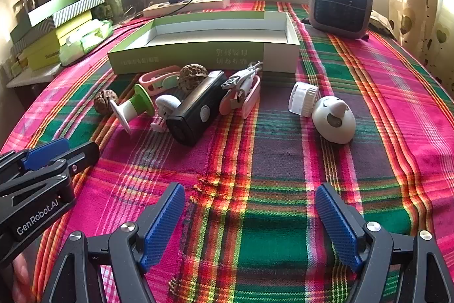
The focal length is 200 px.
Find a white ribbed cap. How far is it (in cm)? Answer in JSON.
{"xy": [302, 97], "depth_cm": 15.3}
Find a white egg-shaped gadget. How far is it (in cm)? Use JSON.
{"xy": [333, 119], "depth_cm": 14.0}
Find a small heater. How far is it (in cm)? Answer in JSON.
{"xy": [340, 1], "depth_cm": 27.1}
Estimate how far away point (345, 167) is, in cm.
13.3
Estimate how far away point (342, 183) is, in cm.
12.5
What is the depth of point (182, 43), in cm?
19.5
